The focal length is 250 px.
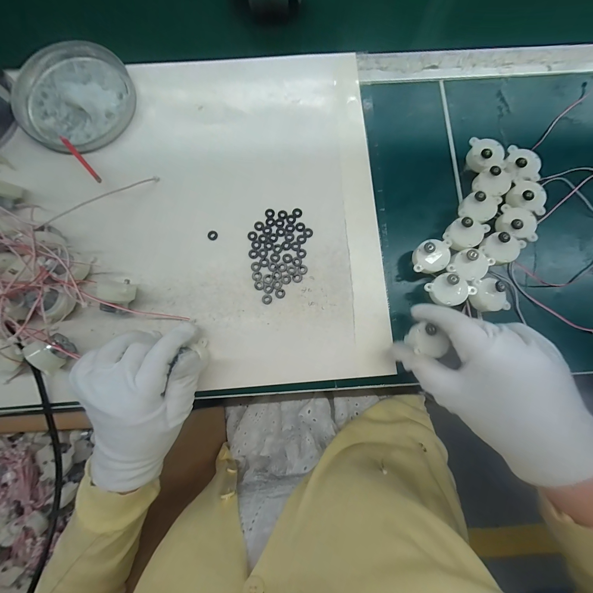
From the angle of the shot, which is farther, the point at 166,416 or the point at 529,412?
the point at 166,416

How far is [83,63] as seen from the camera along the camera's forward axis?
0.305m

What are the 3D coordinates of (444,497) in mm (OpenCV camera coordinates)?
(177, 240, 303)

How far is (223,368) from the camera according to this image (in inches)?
10.02

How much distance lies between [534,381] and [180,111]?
42.7 cm

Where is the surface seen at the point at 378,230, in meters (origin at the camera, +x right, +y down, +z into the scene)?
(0.090, -0.073, 0.279)

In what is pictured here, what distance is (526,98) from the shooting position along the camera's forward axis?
0.987ft

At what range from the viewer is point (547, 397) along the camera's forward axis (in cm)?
17.8

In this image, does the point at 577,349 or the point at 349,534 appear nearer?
the point at 349,534

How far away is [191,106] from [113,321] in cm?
26.1

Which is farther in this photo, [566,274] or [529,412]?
[566,274]

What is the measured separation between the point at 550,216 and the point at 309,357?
0.305 metres

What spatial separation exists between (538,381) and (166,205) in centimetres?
36.2

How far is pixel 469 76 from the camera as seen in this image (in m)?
0.307

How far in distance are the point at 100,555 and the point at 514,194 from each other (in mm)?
537

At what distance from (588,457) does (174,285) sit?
0.355 m

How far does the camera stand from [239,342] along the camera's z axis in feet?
0.847

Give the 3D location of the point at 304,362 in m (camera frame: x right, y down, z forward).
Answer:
(0.008, 0.068, 0.261)

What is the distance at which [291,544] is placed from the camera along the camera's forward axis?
18.1cm

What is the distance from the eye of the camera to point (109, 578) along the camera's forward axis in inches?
9.69

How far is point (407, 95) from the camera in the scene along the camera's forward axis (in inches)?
11.96

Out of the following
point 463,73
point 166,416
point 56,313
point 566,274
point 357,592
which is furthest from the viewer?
point 463,73

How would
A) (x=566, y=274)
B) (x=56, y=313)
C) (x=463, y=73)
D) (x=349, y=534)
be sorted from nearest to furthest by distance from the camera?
(x=349, y=534) → (x=56, y=313) → (x=566, y=274) → (x=463, y=73)
